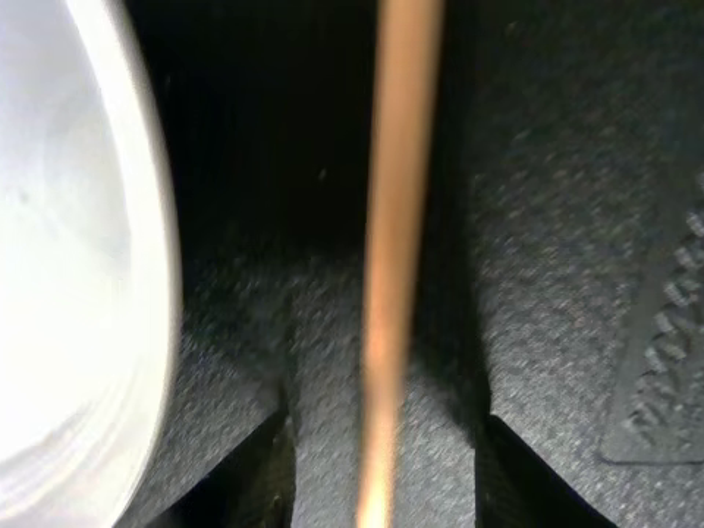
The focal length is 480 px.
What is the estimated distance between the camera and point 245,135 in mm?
75

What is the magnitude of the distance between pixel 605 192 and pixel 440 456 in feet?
0.203

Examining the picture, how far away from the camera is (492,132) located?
0.074m

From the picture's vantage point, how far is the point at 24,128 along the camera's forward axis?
0.075m

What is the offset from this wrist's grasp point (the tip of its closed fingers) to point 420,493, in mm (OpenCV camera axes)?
(10, 16, 9)

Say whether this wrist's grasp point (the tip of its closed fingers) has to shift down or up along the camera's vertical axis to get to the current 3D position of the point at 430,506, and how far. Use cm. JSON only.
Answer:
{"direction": "down", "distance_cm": 2.0}

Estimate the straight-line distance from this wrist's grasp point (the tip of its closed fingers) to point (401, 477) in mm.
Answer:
15

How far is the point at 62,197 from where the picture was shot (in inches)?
3.11

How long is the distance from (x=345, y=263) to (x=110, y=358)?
4.8cm

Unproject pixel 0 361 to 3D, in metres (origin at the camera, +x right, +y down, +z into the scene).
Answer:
(-0.066, 0.018, 0.093)

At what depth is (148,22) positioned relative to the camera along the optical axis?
0.231 feet

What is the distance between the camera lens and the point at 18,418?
0.324 ft

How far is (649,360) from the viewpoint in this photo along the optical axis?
8.9cm

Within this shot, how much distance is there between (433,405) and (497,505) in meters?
0.024

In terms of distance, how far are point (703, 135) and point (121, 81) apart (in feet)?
0.296

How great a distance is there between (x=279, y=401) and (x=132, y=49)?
0.216 feet

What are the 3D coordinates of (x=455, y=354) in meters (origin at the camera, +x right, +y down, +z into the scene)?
(0.020, 0.017, 0.090)

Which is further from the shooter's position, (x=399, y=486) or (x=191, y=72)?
(x=399, y=486)

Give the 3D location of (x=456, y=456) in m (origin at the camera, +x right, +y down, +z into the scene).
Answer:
(0.022, 0.041, 0.099)

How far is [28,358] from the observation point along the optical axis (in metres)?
0.092

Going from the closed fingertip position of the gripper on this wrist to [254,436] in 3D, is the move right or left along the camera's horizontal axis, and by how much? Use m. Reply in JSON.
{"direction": "left", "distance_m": 0.021}

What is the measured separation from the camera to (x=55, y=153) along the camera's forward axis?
76 mm

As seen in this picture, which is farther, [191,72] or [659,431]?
[659,431]

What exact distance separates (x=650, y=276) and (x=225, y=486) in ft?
0.255

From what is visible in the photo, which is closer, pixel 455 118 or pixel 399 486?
pixel 455 118
